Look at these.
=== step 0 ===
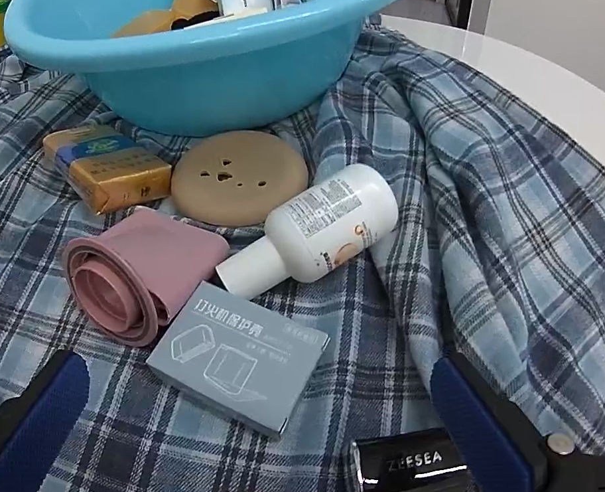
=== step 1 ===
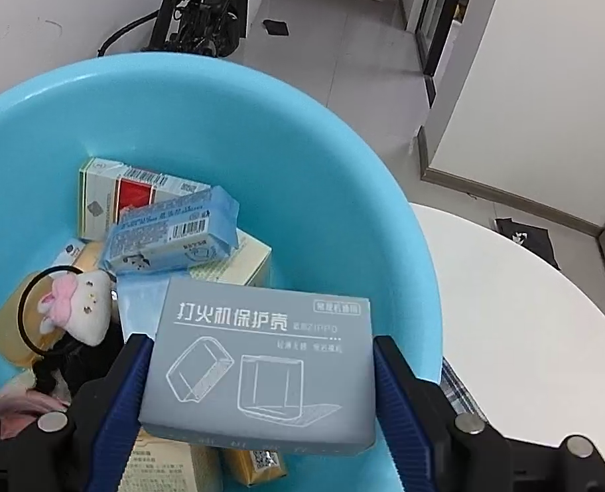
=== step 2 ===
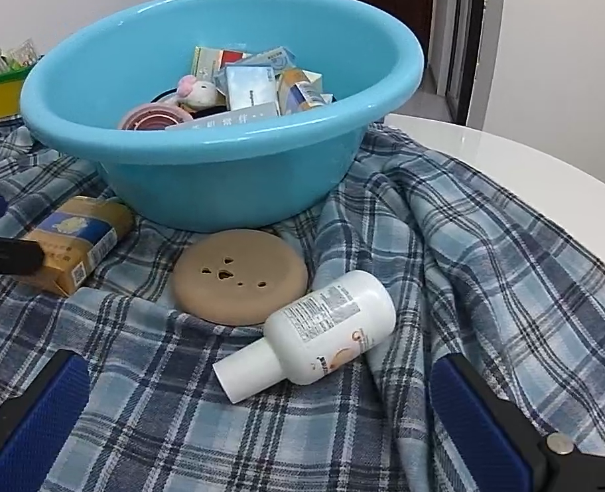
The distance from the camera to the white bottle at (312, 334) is 18.0 centimeters.
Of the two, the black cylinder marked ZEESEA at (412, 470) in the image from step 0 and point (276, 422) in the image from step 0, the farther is point (276, 422) in the image from step 0.
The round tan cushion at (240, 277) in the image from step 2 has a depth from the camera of 23.8 centimeters.
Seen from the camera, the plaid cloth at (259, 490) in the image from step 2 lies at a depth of 15.4 centimeters.
